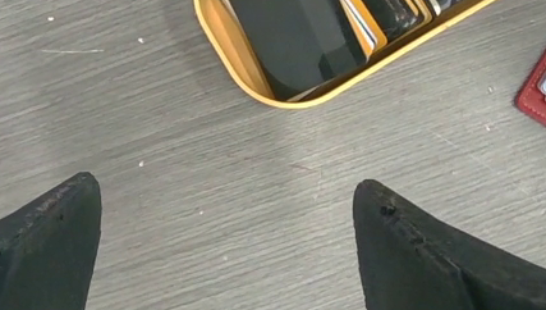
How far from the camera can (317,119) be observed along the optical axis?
0.327 m

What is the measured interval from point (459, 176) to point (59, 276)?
26.9 cm

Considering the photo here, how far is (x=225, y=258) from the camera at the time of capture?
33.1 cm

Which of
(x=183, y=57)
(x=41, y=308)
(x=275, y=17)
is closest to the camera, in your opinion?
(x=41, y=308)

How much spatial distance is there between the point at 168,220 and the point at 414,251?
0.246 metres

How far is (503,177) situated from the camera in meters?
0.333

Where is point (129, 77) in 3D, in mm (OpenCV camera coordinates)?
(-85, -46, 321)

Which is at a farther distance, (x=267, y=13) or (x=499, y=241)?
(x=499, y=241)

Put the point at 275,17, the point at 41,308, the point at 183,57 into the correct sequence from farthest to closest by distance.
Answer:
the point at 183,57 → the point at 275,17 → the point at 41,308

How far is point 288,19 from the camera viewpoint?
0.957 feet

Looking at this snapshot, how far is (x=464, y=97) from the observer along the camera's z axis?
32.9 cm

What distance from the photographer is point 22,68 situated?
31.8 centimetres

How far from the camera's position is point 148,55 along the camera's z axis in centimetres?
32.0

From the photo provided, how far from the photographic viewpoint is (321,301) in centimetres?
33.5

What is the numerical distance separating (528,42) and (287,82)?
0.480ft

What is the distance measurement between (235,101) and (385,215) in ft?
0.712

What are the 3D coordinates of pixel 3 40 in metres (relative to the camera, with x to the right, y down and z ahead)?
(-0.162, -0.068, 0.316)

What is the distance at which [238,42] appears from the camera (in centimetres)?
30.5

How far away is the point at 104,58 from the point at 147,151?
6.1 cm

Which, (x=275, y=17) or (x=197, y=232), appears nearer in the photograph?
(x=275, y=17)

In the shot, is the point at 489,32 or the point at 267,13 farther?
the point at 489,32

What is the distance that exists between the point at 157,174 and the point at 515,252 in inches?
8.46

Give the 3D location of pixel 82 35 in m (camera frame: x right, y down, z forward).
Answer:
(-0.114, -0.071, 0.318)
